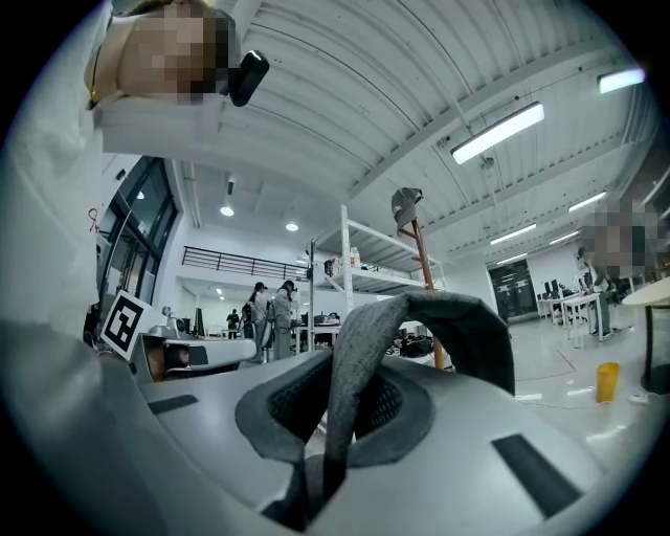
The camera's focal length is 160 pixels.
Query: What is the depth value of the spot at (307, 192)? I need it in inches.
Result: Approximately 77.2 inches.
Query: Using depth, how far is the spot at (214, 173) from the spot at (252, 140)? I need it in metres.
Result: Just about 3.290 metres.
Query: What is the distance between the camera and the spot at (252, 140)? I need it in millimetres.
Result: Around 1343 millimetres.
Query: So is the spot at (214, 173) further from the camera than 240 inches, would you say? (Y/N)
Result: N.
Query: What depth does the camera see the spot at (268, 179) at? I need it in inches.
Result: Around 66.7 inches.
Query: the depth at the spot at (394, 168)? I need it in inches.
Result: 63.6 inches.
